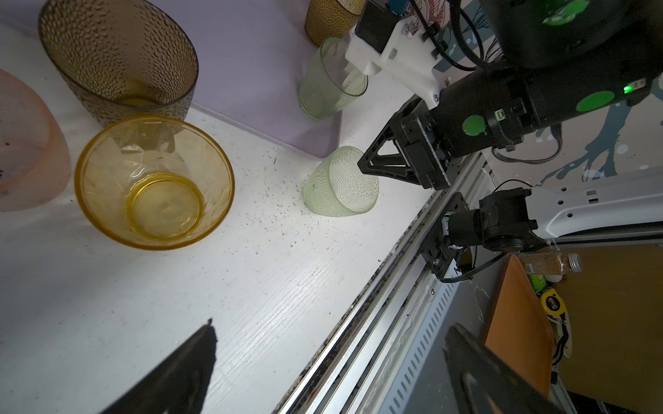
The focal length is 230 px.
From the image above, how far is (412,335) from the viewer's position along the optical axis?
36.4 centimetres

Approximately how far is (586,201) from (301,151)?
0.38m

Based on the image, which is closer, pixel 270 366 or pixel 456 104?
pixel 456 104

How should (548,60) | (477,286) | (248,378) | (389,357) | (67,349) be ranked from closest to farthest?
(548,60) < (67,349) < (248,378) < (389,357) < (477,286)

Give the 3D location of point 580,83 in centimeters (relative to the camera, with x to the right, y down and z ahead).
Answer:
(14.5, -6.4, 13.4)

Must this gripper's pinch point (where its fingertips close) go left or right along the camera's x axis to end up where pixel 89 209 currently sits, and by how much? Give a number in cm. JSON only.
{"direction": "left", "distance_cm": 13.1}

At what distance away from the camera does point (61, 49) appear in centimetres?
14.2

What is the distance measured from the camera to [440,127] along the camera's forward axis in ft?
0.64

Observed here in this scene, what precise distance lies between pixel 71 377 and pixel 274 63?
0.35 meters

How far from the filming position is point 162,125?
16.0 centimetres

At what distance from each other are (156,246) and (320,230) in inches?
7.79

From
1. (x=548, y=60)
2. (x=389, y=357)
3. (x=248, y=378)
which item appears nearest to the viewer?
(x=548, y=60)

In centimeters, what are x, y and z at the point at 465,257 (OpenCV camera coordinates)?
(28.5, 11.1, 48.9)

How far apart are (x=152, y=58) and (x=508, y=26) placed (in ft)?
0.82

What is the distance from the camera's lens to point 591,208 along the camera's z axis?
299 millimetres

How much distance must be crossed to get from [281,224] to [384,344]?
222 mm

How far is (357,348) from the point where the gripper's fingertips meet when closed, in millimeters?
259

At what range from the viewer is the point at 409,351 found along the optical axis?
0.35m

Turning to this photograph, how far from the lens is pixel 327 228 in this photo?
0.32 metres

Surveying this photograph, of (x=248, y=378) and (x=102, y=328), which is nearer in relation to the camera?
(x=102, y=328)

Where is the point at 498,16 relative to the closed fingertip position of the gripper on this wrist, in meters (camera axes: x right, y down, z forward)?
(0.083, -0.135, 0.019)

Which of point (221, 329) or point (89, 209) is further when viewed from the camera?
point (221, 329)

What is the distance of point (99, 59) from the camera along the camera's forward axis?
17.7cm

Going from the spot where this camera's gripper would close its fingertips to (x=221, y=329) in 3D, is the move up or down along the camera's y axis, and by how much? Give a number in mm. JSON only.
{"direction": "down", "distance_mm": 67}

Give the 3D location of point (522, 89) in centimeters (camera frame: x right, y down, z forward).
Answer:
(12.6, -6.9, 15.3)

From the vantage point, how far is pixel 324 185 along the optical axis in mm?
244

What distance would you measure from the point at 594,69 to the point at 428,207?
350mm
